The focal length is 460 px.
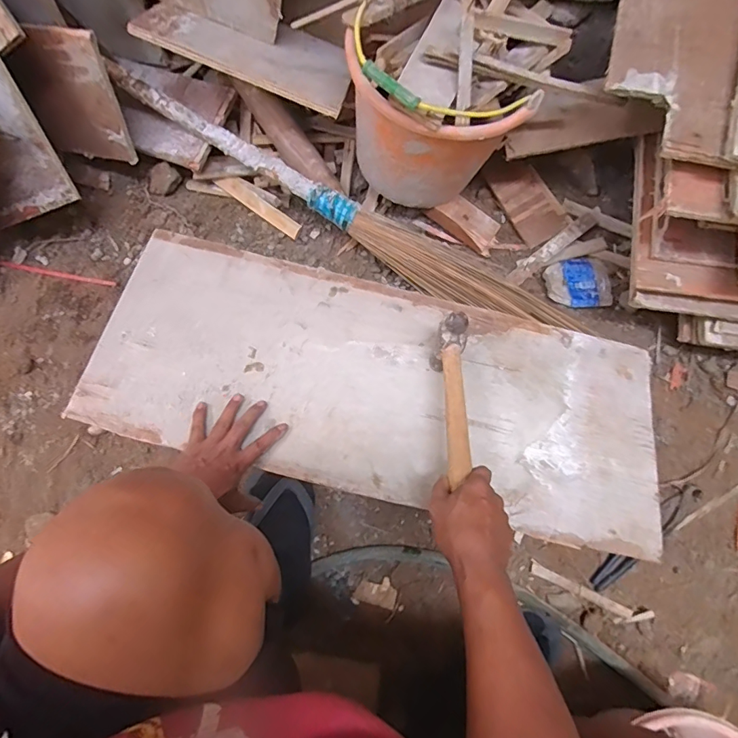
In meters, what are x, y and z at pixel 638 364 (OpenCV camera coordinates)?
(0.418, -0.007, 0.710)

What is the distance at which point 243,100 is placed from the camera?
2.750 feet

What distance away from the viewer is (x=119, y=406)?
2.054ft

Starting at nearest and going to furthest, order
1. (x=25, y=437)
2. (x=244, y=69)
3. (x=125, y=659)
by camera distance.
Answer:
(x=125, y=659)
(x=244, y=69)
(x=25, y=437)

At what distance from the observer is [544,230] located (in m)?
0.882

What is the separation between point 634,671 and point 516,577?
0.719 ft

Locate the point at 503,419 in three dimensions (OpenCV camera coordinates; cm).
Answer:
(19.3, 7.2, 65.6)

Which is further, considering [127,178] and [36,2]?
[127,178]

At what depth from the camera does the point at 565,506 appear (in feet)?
2.030

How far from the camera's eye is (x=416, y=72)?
1.936ft

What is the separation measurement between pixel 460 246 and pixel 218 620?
2.439 feet

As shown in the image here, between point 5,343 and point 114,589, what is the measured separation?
767 millimetres

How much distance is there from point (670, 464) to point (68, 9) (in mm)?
1288

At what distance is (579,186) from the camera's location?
0.897 meters

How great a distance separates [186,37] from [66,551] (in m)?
0.749

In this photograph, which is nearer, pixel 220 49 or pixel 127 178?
pixel 220 49

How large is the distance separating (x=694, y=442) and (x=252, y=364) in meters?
0.733

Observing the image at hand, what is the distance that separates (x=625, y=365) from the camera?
0.706 m

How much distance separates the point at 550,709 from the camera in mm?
329

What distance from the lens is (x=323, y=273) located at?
72.6 centimetres

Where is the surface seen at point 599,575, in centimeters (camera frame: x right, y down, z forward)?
(37.2, 33.3, 73.8)

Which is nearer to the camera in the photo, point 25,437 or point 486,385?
point 486,385

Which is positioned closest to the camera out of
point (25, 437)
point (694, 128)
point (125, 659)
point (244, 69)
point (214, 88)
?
point (125, 659)
